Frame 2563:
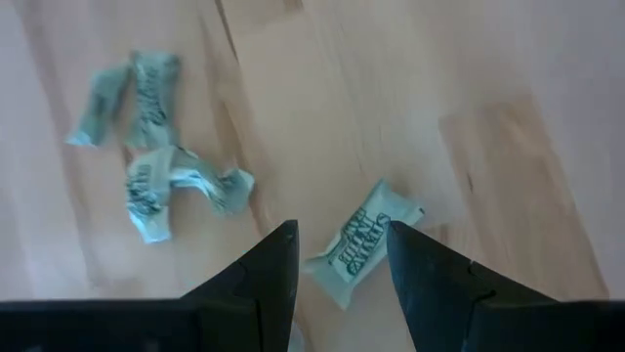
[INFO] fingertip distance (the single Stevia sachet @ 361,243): 4.5 cm.
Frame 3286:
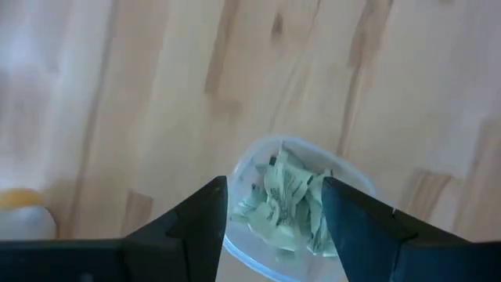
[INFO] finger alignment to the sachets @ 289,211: Right: 1.2 cm, then down: 3.7 cm.
